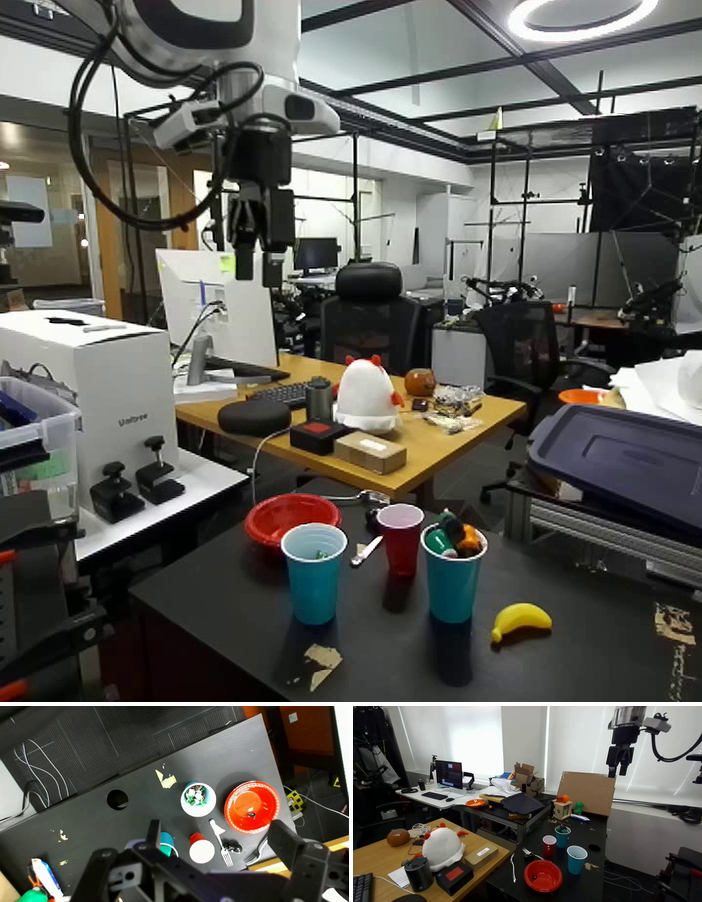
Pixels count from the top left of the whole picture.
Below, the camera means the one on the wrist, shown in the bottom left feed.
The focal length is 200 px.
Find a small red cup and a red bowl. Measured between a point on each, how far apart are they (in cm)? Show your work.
Small red cup: pixel (202, 850), depth ≈ 61.0 cm
Red bowl: pixel (243, 801), depth ≈ 69.2 cm
Gap across the image ≈ 21.3 cm
Depth gap = 69.2 - 61.0 = 8.2 cm
Straight-line distance = √(gap across the image² + depth gap²) = √(21.3² + 8.2²) = 22.8 cm
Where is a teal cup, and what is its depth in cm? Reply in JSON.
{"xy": [166, 838], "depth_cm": 64.8}
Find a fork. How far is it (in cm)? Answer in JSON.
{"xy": [224, 851], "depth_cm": 73.8}
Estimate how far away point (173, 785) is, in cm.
66.8
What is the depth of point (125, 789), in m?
0.67
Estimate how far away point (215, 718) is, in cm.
129.5
